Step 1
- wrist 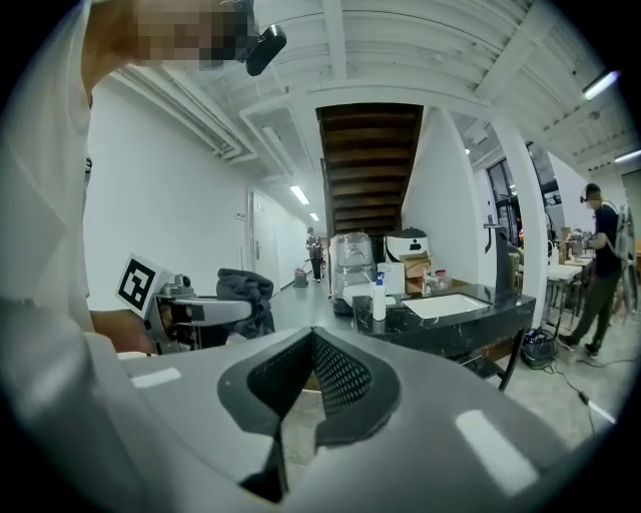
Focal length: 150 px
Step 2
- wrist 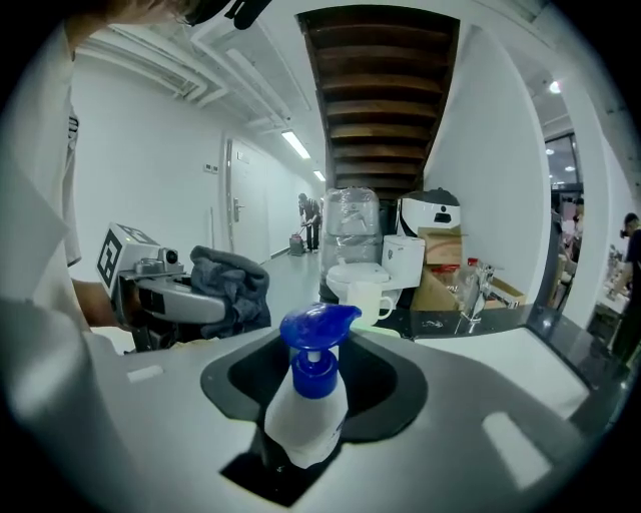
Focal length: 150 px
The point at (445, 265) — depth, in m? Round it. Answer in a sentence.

It's roughly 0.9 m from the lens.

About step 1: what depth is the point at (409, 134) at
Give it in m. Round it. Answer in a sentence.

The point at (409, 134) sits about 1.5 m away.

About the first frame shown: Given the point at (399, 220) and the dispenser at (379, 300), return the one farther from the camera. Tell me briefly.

The point at (399, 220).

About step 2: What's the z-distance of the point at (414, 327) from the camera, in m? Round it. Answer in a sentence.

I'd say 0.3 m.

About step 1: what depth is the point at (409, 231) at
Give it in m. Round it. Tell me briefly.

1.7 m.

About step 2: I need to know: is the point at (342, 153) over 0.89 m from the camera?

yes

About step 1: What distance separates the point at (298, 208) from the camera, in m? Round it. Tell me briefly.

Close to 4.4 m.

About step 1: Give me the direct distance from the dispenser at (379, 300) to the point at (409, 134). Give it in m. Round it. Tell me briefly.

Somewhere around 2.1 m.

